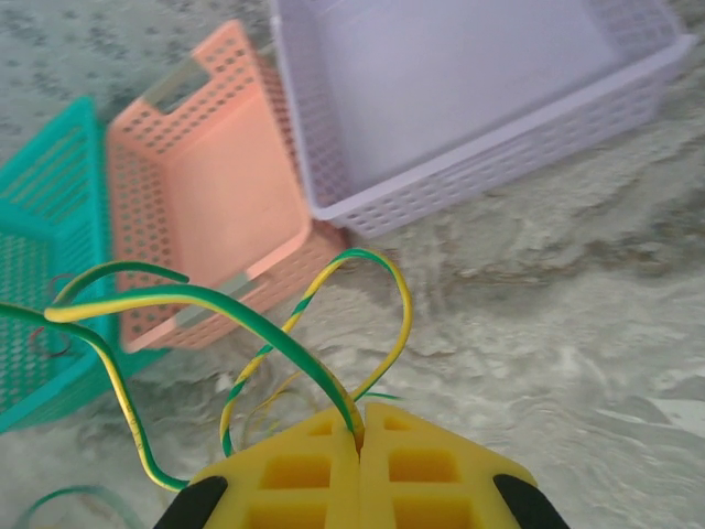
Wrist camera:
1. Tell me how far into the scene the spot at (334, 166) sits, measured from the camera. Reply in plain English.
It's roughly 15.1 inches from the lens.
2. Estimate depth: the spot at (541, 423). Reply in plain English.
Around 11.1 inches.
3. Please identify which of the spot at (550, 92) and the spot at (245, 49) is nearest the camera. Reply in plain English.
the spot at (550, 92)
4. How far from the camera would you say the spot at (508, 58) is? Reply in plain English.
Roughly 14.6 inches.
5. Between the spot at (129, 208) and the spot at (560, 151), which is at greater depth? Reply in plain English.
I'd go with the spot at (129, 208).
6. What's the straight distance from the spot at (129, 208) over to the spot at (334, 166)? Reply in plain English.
It comes to 9.5 inches.
